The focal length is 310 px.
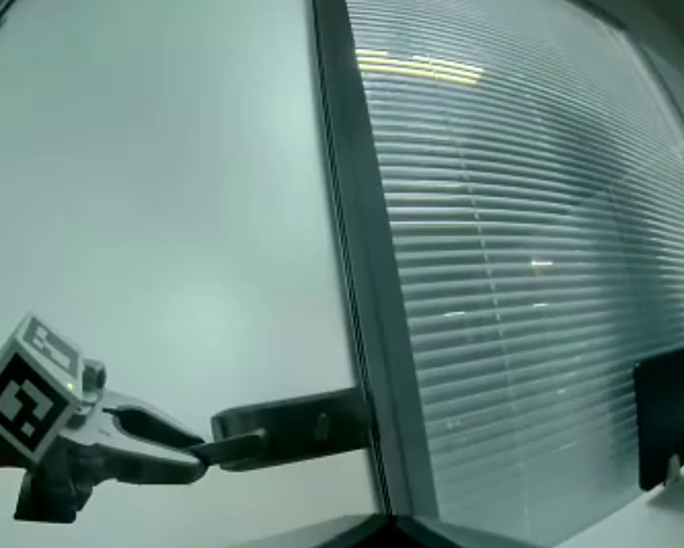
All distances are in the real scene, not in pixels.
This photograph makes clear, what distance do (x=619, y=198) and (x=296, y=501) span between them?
81.1 cm

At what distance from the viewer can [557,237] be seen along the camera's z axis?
0.45 metres

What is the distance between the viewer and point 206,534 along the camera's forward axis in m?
0.28

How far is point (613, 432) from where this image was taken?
34.7 centimetres

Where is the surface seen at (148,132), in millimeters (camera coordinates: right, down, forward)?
(-282, -216, 433)

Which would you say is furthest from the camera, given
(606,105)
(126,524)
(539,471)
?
(606,105)

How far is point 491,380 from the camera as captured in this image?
0.36 m

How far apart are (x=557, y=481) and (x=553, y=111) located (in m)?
0.72

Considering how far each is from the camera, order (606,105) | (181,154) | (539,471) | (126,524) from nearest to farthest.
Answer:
(126,524), (539,471), (181,154), (606,105)

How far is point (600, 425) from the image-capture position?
1.148 ft

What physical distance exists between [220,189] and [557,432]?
1.911 ft

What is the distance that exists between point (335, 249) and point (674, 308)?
73.7 centimetres

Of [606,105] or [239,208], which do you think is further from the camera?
[606,105]

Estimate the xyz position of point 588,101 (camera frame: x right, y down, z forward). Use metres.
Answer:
(0.571, -0.469, 0.610)

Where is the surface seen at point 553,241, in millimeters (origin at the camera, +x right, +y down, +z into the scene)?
(341, -70, 447)

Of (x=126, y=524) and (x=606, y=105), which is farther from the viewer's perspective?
(x=606, y=105)

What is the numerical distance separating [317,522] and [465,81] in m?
0.75

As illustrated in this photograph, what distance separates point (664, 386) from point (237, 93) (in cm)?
85.1

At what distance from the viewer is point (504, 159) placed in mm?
486

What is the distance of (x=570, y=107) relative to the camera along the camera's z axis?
22.84 inches

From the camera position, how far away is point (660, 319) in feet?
1.44

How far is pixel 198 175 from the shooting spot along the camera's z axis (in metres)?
0.42

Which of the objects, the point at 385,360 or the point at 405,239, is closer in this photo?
the point at 385,360
